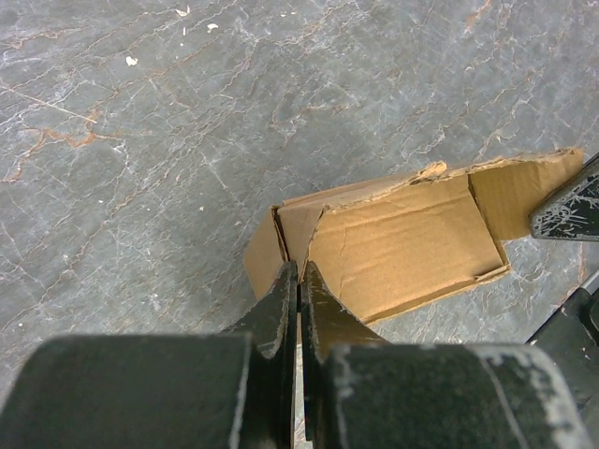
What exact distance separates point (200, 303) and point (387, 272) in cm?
12.6

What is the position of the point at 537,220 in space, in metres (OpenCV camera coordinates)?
(0.102, -0.002, 0.159)

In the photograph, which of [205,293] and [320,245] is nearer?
[320,245]

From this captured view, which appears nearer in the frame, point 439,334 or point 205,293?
point 205,293

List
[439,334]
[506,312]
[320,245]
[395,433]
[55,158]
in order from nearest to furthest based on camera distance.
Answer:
[395,433], [320,245], [55,158], [439,334], [506,312]

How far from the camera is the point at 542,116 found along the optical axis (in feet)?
1.236

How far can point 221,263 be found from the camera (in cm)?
24.4

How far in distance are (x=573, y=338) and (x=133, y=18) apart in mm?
439

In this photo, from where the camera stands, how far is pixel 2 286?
0.206 m

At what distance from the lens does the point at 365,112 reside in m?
0.313

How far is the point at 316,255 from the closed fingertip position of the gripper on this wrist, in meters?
0.019

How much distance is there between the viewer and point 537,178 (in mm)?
156

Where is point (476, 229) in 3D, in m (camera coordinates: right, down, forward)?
(0.087, 0.002, 0.185)

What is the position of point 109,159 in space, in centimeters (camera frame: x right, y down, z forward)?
(-13.0, -4.4, 24.3)

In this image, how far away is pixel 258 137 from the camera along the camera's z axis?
0.278 m

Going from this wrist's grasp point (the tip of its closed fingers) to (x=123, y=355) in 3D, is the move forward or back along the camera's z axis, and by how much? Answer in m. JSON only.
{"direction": "back", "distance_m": 0.116}

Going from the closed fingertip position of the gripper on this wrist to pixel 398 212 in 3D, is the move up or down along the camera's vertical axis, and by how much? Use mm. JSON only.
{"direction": "up", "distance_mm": 26}

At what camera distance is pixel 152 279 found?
230 mm

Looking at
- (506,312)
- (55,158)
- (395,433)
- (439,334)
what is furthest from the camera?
(506,312)

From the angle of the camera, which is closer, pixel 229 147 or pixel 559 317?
pixel 229 147

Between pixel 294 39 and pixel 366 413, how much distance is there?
0.334 m

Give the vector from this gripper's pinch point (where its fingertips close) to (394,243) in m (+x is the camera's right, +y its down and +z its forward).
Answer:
(0.044, -0.011, 0.024)

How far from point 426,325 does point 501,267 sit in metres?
0.109

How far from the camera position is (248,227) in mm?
256

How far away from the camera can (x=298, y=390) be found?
0.095 metres

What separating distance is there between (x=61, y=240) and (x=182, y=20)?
0.629 ft

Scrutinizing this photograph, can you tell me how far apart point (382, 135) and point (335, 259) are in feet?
0.589
